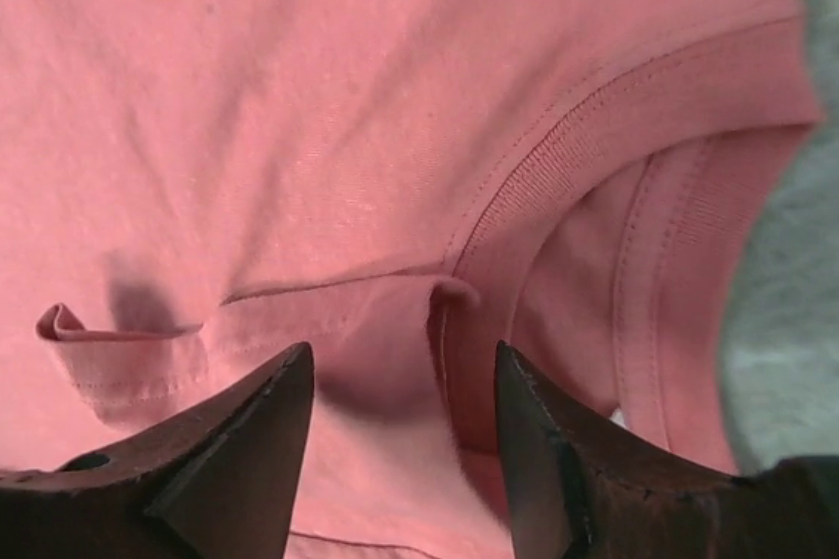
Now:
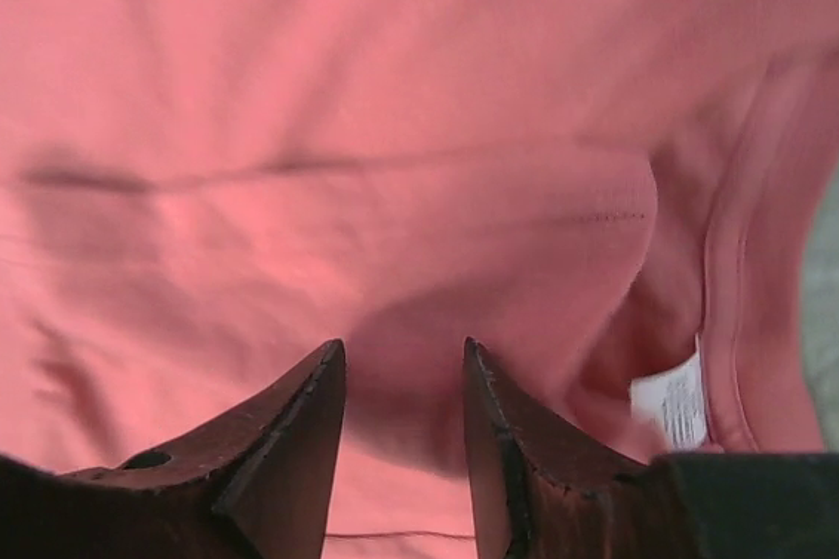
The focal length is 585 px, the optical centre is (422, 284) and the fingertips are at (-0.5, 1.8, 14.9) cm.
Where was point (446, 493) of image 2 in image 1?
[427, 513]
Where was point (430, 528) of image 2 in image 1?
[418, 545]
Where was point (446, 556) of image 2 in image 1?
out of view
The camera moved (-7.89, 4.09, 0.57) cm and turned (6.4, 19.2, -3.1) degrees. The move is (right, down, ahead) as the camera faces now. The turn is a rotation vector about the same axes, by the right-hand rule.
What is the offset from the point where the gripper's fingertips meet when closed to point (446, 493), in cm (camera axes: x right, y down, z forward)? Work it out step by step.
Same point in image 1: (427, 513)
Lens distortion: small
With the camera's turn undone = (427, 513) rotated by (-6.4, -19.2, 3.1) degrees = (202, 604)
Disparity in x = 202 - 446 = -244 px
Pixels from centre = 202 - 422 = -220 px
Depth = (focal length × move right - pixels from centre × move ahead) / disparity = (585 × (-7.89) - (-220) × 0.57) / (-244) = (-4615.65 - (-125.4)) / (-244) = -4490.25 / (-244) = 18.4 cm
Right of the camera = (x - centre x) × depth / focal length = (446 - 422) × 18.4 / 585 = 0.8 cm
Down from the camera = (y - centre y) × depth / focal length = (493 - 284) × 18.4 / 585 = 6.6 cm
From the fingertips = (right, down, depth) - fingertips = (0.8, 6.6, 18.4) - (-0.5, 1.8, 14.9) = (1.3, 4.8, 3.5) cm
Is that point where the fingertips would close? no
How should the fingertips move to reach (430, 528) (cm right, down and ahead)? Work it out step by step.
Same point in image 1: (418, 545)
Lens distortion: small
With the camera's turn undone = (418, 545) rotated by (-6.4, -19.2, 3.1) degrees = (188, 643)
Disparity in x = 188 - 430 = -242 px
Pixels from centre = 188 - 422 = -234 px
Depth = (focal length × move right - pixels from centre × move ahead) / disparity = (585 × (-7.89) - (-234) × 0.57) / (-242) = (-4615.65 - (-133.38)) / (-242) = -4482.27 / (-242) = 18.5 cm
Right of the camera = (x - centre x) × depth / focal length = (430 - 422) × 18.5 / 585 = 0.3 cm
Down from the camera = (y - centre y) × depth / focal length = (528 - 284) × 18.5 / 585 = 7.7 cm
From the fingertips = (right, down, depth) - fingertips = (0.3, 7.7, 18.5) - (-0.5, 1.8, 14.9) = (0.8, 5.9, 3.6) cm
Is that point where the fingertips would close? no
